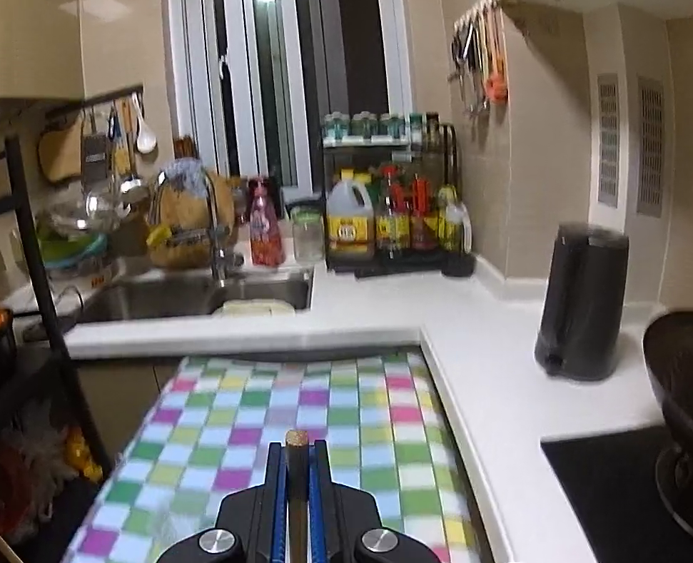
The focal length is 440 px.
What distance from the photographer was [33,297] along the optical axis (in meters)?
1.138

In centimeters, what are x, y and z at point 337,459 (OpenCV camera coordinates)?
(-1.0, 25.0, 58.6)

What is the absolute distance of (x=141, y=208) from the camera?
130.5 centimetres

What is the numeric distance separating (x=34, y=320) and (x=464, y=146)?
1.312 meters

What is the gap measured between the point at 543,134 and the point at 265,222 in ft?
2.711

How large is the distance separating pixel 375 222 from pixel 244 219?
43.4cm

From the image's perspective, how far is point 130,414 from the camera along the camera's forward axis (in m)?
0.946

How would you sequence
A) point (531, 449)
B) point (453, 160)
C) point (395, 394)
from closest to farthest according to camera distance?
point (531, 449) < point (395, 394) < point (453, 160)

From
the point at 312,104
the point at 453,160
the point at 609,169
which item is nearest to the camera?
the point at 609,169

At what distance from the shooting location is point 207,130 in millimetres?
1424

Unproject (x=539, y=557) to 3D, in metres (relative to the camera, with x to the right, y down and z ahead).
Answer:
(0.208, 0.267, 0.349)

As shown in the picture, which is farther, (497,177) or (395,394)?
(497,177)

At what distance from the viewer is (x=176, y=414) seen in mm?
685

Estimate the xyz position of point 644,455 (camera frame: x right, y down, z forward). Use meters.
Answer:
(0.422, 0.215, 0.466)

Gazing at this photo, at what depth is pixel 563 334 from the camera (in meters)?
0.649

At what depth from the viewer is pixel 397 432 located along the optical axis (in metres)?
0.634

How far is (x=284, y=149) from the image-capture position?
144.0cm

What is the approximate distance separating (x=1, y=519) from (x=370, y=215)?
1204 millimetres

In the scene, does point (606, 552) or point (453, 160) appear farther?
point (453, 160)

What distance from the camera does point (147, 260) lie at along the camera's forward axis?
4.595ft

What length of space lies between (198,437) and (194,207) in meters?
0.748

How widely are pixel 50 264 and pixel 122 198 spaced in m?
0.315

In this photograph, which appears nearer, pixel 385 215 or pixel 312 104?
pixel 385 215
